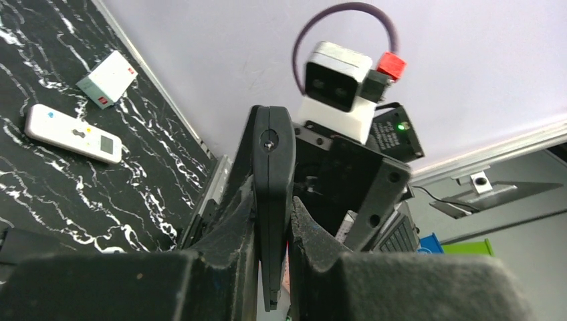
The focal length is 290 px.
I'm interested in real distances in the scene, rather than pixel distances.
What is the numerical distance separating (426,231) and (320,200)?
3.207 meters

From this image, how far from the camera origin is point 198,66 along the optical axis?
27.98 inches

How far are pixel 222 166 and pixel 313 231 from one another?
0.756 meters

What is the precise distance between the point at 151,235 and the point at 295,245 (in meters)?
0.484

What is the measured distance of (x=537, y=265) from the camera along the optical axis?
96.32 inches

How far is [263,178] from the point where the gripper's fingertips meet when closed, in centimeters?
6.7

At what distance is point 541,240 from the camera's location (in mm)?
2557

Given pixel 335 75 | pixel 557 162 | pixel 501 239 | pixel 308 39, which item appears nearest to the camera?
pixel 335 75

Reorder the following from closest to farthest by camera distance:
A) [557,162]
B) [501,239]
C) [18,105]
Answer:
[18,105]
[501,239]
[557,162]

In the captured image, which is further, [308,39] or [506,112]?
[506,112]

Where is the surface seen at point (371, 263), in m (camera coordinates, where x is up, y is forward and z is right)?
(-0.012, 0.033, 0.011)

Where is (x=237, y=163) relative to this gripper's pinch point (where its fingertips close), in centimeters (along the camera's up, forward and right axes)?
(1.8, 6.6, -2.8)

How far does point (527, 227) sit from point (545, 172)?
2.278 feet

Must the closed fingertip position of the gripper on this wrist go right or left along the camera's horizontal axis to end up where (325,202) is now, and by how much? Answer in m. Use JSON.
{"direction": "right", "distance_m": 0.040}

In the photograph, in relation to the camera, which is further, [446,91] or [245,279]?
[446,91]

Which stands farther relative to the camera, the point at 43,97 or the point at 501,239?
the point at 501,239

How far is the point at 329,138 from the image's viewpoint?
0.230 metres

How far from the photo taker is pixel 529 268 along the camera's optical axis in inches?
96.40

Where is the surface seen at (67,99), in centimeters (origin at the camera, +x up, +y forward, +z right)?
(10.0, 44.6, -33.0)

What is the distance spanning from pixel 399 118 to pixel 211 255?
248 mm

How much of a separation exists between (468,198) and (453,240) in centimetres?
248.5

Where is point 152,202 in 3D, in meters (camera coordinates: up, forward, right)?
(-0.072, 0.531, -0.232)

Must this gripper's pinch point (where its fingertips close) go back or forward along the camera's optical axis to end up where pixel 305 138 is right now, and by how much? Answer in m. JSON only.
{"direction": "forward", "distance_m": 0.082}

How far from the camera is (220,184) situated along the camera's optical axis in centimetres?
77.8

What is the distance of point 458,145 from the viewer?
2.621 feet

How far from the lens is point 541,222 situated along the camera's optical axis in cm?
264.9

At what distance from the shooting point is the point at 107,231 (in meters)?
0.428
